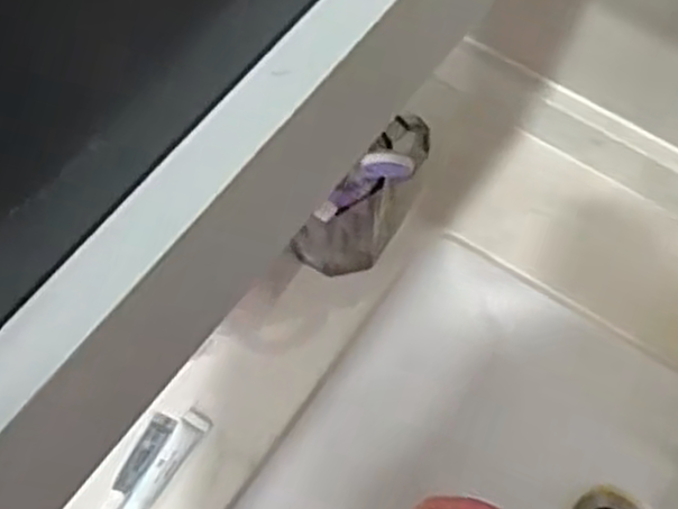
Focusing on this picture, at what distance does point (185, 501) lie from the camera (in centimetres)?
57.2

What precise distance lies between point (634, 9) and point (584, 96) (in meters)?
0.098

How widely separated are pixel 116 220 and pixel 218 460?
15.88 inches

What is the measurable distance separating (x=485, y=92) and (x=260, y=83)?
16.71 inches

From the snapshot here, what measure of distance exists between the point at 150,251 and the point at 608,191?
1.565ft

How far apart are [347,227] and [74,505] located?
0.769ft

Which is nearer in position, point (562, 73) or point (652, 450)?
point (562, 73)

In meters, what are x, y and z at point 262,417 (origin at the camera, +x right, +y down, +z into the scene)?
(-0.048, 0.105, 0.589)

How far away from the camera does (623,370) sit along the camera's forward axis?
0.697 meters

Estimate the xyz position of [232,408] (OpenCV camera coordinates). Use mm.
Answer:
(-67, 99, 591)

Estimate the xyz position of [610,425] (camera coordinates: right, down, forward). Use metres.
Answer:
(0.219, 0.138, 0.700)

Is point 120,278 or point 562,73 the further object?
point 562,73

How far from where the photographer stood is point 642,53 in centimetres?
54.2

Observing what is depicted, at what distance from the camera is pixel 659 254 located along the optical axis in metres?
0.608

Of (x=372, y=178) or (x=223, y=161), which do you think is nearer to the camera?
(x=223, y=161)

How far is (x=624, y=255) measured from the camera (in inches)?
24.25

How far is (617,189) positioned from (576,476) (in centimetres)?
24.4

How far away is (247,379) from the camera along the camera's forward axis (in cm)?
59.8

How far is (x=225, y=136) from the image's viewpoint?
209 mm

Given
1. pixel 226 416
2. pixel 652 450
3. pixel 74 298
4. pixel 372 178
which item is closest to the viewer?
pixel 74 298

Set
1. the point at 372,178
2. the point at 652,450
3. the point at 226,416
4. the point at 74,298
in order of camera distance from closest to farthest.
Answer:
the point at 74,298 → the point at 372,178 → the point at 226,416 → the point at 652,450

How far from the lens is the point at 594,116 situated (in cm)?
60.6

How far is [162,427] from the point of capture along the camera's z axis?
591mm
